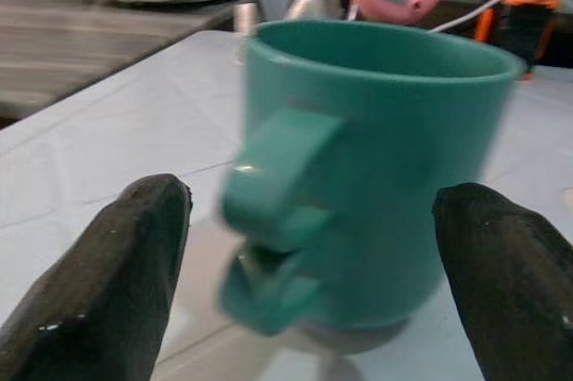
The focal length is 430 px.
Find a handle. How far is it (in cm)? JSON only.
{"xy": [278, 154], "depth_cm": 9.2}
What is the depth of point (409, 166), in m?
0.108
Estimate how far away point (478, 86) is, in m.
0.102
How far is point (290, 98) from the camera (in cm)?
10.6
